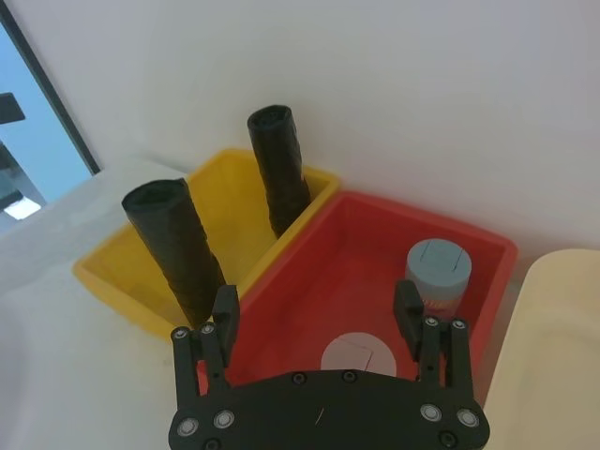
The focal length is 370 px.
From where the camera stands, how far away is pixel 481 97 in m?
0.280

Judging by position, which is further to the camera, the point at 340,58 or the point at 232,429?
the point at 340,58

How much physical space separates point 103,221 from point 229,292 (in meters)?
0.417

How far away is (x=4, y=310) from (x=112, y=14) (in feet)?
1.236

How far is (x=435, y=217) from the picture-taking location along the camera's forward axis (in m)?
0.351

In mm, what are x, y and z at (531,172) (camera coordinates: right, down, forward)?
(186, -42, 296)

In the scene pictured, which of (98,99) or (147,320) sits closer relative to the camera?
(147,320)

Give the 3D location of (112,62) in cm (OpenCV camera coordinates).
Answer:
(-26.8, -23.1, 51.6)

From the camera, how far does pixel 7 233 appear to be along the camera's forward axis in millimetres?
508

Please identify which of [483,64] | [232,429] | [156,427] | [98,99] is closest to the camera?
[232,429]

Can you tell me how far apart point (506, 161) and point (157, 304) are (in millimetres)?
369

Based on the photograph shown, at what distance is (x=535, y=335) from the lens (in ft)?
1.065

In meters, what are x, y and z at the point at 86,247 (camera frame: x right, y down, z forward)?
(-0.278, 0.029, 0.472)

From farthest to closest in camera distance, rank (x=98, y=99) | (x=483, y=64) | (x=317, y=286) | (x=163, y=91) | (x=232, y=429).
(x=98, y=99), (x=163, y=91), (x=317, y=286), (x=483, y=64), (x=232, y=429)

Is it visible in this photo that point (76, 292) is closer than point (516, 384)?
No

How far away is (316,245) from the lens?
1.222ft

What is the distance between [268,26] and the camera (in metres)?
0.346

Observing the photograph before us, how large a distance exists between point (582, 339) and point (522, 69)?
236mm

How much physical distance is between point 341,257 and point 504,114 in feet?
0.698

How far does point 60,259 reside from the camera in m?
0.464

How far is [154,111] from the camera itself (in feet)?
1.759

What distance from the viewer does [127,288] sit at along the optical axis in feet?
1.359

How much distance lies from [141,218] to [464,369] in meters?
0.226
